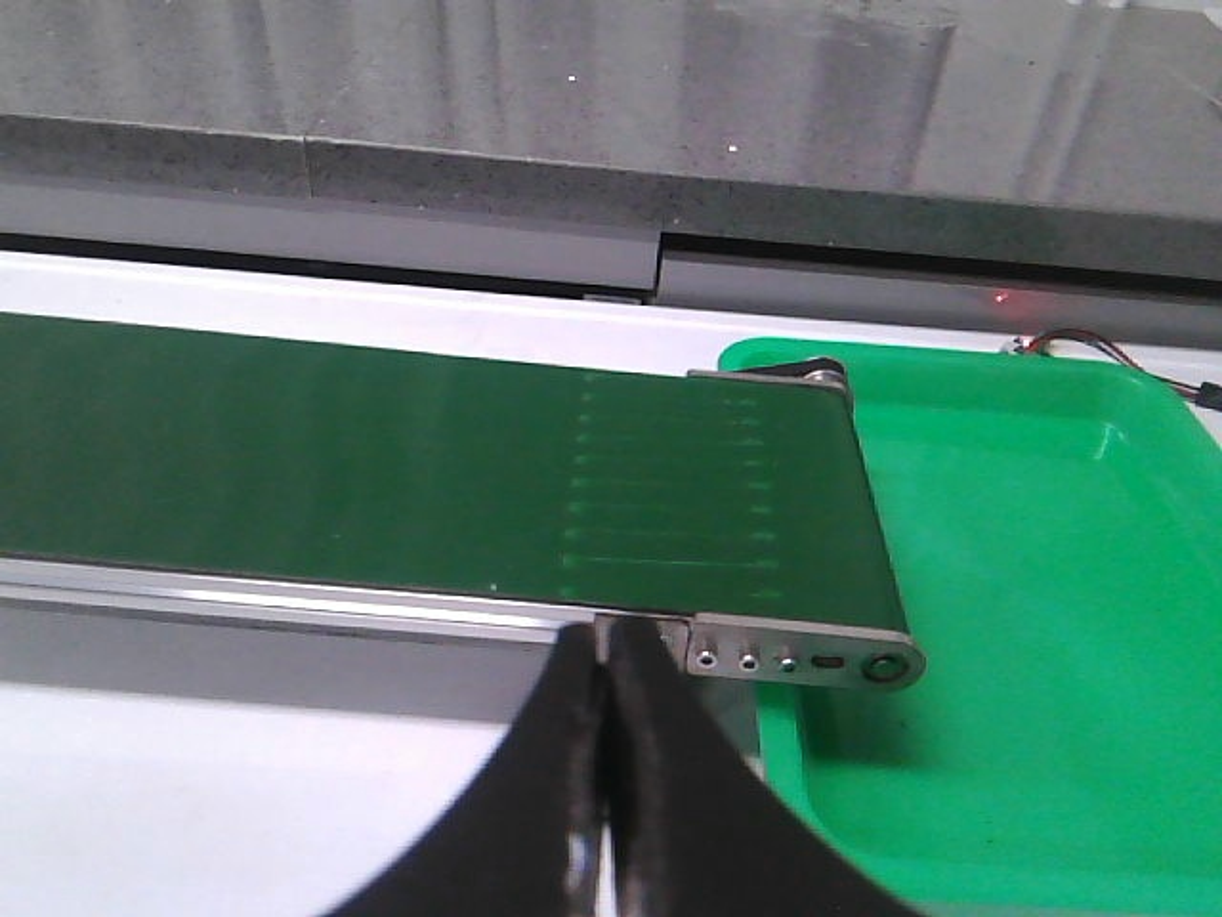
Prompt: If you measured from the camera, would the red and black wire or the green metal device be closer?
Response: the green metal device

